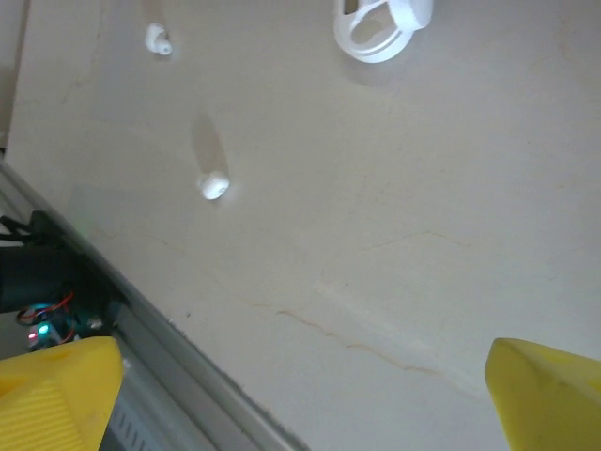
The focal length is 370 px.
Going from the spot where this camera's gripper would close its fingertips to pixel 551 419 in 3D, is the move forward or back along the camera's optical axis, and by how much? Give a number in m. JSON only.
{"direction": "back", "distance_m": 0.023}

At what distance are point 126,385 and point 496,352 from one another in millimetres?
326

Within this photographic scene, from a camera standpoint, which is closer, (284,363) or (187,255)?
(284,363)

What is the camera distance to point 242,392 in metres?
0.241

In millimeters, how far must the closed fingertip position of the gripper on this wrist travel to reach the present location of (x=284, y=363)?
137

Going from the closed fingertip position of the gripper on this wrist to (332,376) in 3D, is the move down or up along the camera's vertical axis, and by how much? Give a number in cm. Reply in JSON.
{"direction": "down", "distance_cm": 4.9}

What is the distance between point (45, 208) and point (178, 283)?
26.1 cm

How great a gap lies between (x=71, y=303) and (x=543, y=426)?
39.5cm

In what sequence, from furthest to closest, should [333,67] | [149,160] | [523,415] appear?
1. [149,160]
2. [333,67]
3. [523,415]

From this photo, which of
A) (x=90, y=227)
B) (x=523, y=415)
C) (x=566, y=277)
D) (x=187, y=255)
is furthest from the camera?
(x=90, y=227)

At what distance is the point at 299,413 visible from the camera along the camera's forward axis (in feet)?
0.704

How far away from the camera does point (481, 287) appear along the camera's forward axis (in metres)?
0.160

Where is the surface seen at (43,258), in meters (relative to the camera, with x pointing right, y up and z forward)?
(-0.241, -0.031, 0.345)

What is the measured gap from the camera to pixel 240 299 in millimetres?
243

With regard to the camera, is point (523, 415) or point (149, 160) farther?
point (149, 160)

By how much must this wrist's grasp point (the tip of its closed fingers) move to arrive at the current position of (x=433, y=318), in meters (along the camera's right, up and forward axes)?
(0.061, -0.010, 0.077)

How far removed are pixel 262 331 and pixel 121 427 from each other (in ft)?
0.658

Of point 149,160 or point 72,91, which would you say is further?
point 72,91

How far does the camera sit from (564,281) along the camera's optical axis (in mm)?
143

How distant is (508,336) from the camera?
0.153 metres

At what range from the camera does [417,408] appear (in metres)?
0.175

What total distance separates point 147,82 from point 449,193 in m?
0.265

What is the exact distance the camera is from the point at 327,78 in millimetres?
207

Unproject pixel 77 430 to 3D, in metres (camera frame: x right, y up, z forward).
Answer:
(-0.047, -0.044, 0.078)

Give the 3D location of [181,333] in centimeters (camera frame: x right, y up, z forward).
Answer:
(-8.9, -8.1, 27.9)

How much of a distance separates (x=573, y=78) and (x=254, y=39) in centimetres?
17.9

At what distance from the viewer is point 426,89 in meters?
0.175
